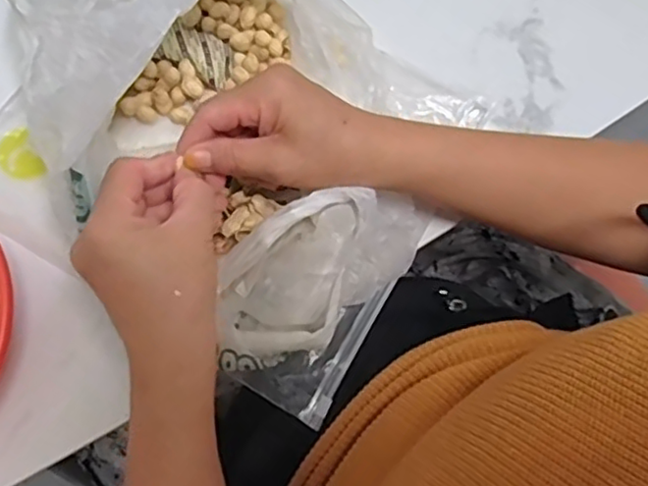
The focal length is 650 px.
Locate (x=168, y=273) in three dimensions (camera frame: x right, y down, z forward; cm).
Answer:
(-7.9, 1.5, 32.5)

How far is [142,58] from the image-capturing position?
1.128ft

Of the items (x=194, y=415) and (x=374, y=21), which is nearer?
(x=194, y=415)

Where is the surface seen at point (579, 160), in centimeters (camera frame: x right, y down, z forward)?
(15.1, -4.9, 39.5)

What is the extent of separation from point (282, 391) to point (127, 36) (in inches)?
8.78

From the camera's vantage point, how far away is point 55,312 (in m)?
0.407

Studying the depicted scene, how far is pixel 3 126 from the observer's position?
1.444 ft

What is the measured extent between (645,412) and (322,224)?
180 mm

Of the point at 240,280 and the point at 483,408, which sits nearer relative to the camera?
the point at 483,408

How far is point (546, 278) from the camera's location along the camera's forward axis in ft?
1.856

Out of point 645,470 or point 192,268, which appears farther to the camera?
point 192,268

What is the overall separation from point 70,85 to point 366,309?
0.729 ft

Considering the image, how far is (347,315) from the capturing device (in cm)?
41.0

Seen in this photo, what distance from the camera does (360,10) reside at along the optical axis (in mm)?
639

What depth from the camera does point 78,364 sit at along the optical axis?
1.328 feet

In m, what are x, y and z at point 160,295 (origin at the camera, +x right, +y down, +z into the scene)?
(-0.082, 0.026, 0.321)

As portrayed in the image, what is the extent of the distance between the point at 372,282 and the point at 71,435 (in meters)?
0.207

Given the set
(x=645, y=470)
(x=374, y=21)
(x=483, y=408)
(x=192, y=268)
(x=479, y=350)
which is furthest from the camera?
(x=374, y=21)

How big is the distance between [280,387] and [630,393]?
20.2cm

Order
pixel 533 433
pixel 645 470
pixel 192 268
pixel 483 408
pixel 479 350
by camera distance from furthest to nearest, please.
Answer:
pixel 479 350, pixel 192 268, pixel 483 408, pixel 533 433, pixel 645 470

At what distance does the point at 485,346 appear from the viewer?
0.374 metres

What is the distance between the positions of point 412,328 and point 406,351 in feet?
0.061

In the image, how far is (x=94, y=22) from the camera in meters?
0.351
